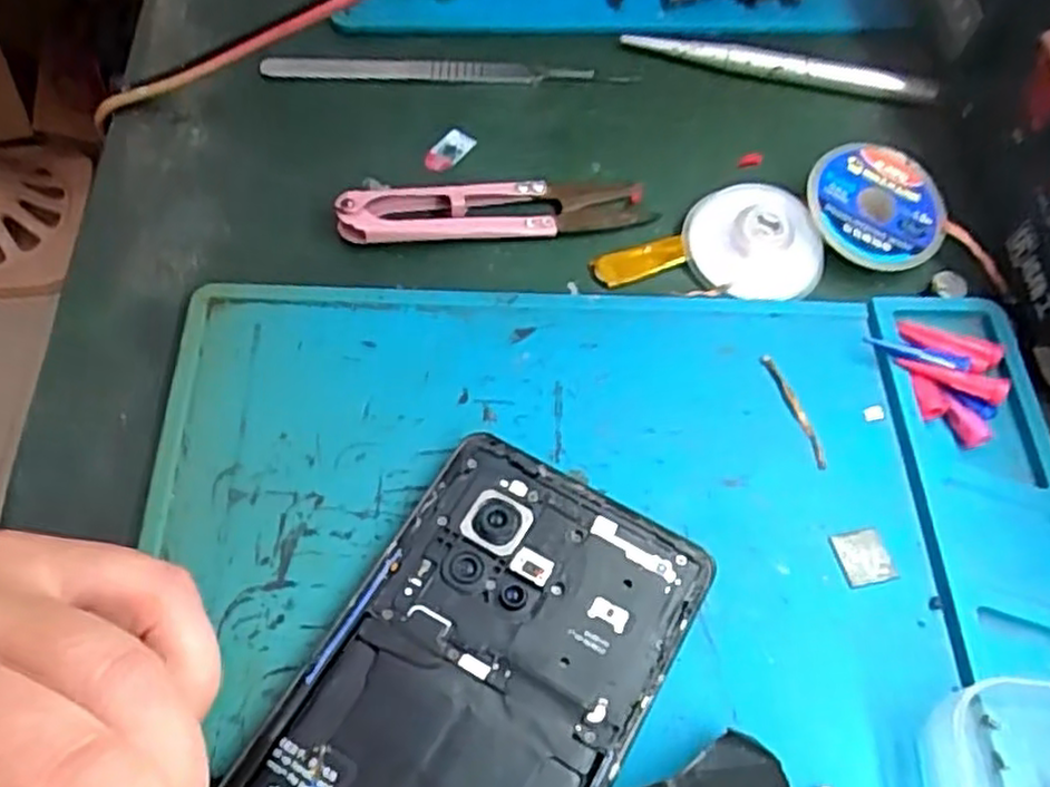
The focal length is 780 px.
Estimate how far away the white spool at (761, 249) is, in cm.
24.6
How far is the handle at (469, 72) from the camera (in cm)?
28.2
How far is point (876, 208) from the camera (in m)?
0.245
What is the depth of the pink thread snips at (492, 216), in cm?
25.0
